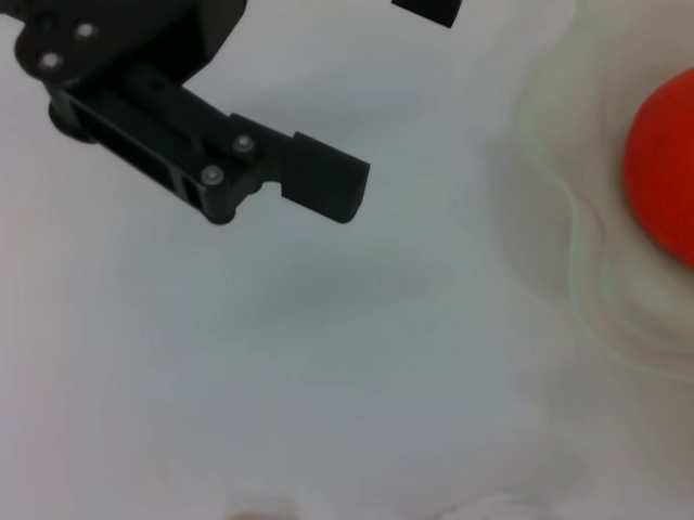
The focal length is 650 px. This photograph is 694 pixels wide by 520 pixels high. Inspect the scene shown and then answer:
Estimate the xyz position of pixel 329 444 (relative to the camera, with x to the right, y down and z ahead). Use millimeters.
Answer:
(-9, 64, 228)

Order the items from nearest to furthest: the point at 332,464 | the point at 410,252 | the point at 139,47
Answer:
1. the point at 139,47
2. the point at 332,464
3. the point at 410,252

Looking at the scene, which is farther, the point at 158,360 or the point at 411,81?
the point at 411,81

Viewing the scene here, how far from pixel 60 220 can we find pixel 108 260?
27 mm

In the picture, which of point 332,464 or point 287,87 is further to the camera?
point 287,87

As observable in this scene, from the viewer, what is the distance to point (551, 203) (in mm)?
267

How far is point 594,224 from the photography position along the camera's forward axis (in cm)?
25.3

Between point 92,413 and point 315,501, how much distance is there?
8.3 cm

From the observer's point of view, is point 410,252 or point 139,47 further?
point 410,252

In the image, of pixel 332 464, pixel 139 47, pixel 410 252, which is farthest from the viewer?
pixel 410 252

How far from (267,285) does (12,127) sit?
12.9cm

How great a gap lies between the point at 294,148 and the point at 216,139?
1.7 cm

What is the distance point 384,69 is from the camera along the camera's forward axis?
0.956ft

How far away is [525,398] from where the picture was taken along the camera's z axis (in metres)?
0.236

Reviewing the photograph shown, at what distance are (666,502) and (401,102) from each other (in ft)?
0.601

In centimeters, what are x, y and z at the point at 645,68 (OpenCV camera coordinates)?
(11.6, -7.7, 26.3)

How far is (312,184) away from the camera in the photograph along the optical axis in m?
0.153

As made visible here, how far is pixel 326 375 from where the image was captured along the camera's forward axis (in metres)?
0.237

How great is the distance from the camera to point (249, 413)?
0.760 feet

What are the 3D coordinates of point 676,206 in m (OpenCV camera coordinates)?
(0.112, -0.019, 0.231)

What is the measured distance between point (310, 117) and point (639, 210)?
136 millimetres

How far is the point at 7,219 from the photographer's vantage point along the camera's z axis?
25.9 cm

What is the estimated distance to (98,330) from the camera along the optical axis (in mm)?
242
